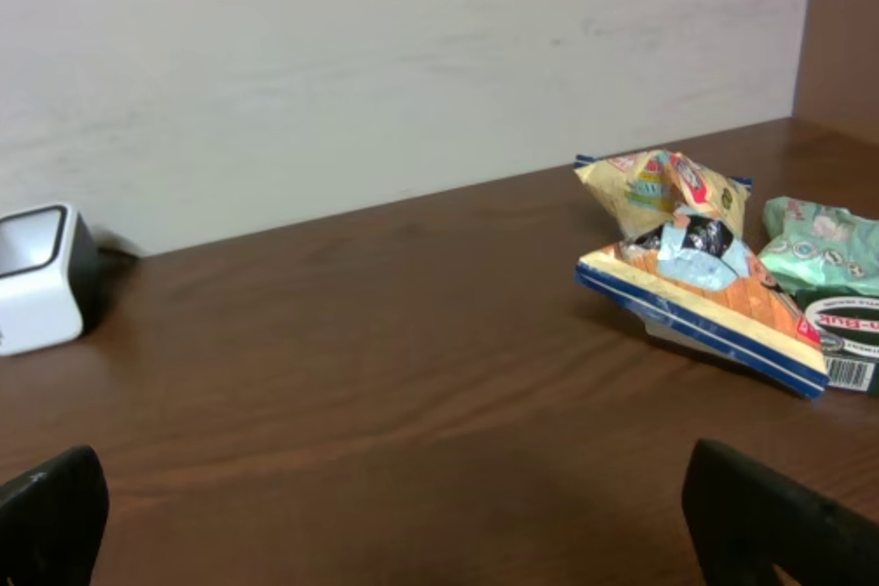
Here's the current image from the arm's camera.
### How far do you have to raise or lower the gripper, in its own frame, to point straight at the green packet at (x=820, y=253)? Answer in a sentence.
Shift 55 millimetres down.

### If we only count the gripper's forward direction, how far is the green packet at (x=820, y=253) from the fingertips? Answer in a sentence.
I'd say 267 millimetres.

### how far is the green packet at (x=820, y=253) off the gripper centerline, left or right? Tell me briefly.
276 millimetres to the right or so.

